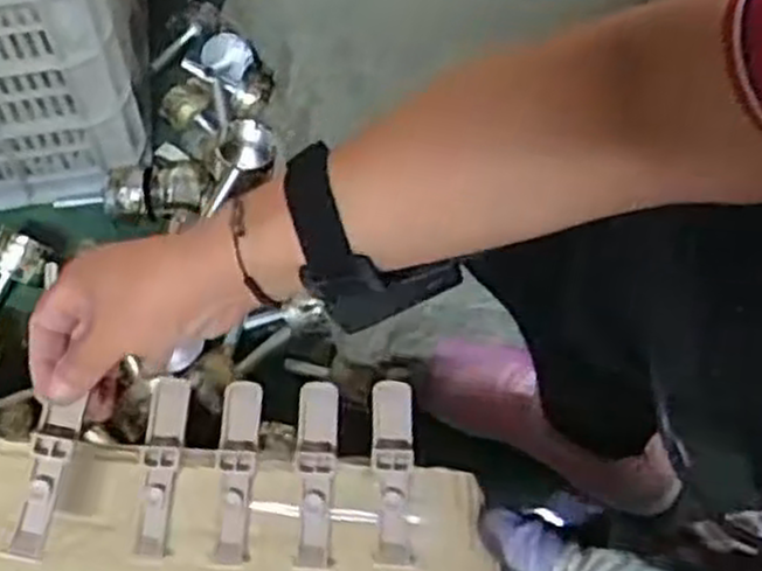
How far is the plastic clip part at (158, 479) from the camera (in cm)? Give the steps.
Opposite edges: (173, 377), (148, 558)
Actual size: about 9.8 cm
Size in the image = sqrt((173 - 148)^2 + (558 - 377)^2) = 183 px
Focal length: about 920 px
Depth = focal length * actual size / size in the image = 920 * 9.8 / 183 = 49.3 cm
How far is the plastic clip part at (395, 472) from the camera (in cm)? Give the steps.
Opposite edges: (393, 380), (392, 565)
Actual size: about 9.7 cm
Size in the image = sqrt((393 - 392)^2 + (565 - 380)^2) = 185 px
Depth = focal length * actual size / size in the image = 920 * 9.7 / 185 = 48.2 cm
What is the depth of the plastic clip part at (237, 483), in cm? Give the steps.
Opposite edges: (244, 380), (228, 565)
Actual size: about 9.9 cm
Size in the image = sqrt((244 - 228)^2 + (565 - 380)^2) = 186 px
Depth = focal length * actual size / size in the image = 920 * 9.9 / 186 = 49.0 cm
